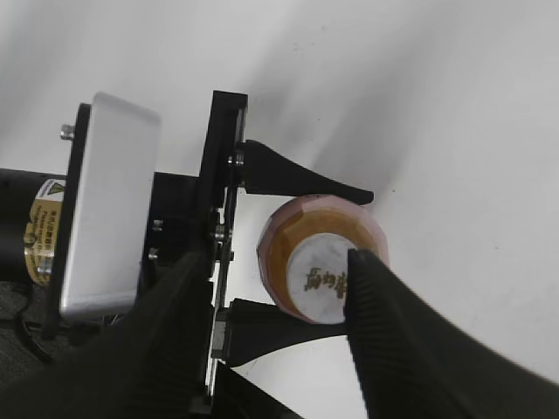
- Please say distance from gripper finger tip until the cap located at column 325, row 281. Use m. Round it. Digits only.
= 0.03
